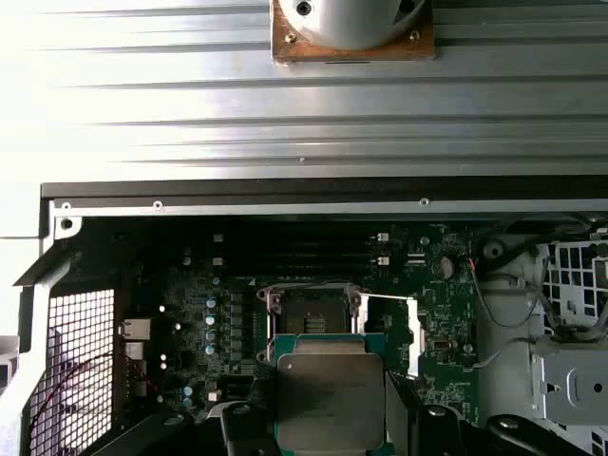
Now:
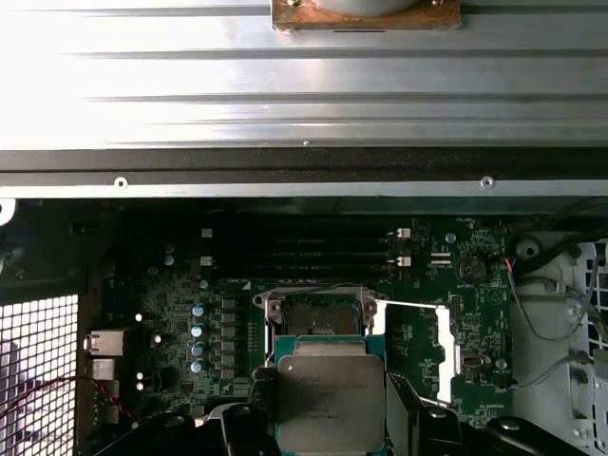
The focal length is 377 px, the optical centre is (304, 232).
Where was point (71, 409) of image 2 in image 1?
[110, 382]
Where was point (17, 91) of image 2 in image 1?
[57, 118]
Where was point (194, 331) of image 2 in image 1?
[208, 320]
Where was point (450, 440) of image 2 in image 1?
on the gripper
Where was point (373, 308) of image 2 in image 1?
[358, 300]
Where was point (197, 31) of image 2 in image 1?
[208, 65]
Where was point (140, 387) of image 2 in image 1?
[163, 366]
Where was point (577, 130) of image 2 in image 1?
[536, 146]
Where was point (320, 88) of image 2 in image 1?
[313, 112]
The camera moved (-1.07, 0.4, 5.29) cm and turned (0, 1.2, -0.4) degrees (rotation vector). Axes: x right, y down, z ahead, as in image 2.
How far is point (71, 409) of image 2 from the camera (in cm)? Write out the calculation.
Match in image 1: (110, 382)
Lens distortion: small
With the camera's turn undone = (110, 382) rotated by (0, -1.2, 0.4) degrees = (99, 382)
Disparity in x = 99 − 71 = 28 px
Pixels from centre = 99 − 304 = -205 px
Depth = (focal length × move right − pixels from centre × move ahead) ÷ disparity = (377 × (-1.07) − (-205) × 5.29) ÷ 28 = (-403.39 − (-1084.45)) ÷ 28 = 681.06 ÷ 28 = 24.3 cm
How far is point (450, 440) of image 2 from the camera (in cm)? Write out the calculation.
Match in image 1: it moves with the camera, so can't triangulate
Estimated depth ≈ 9.4 cm
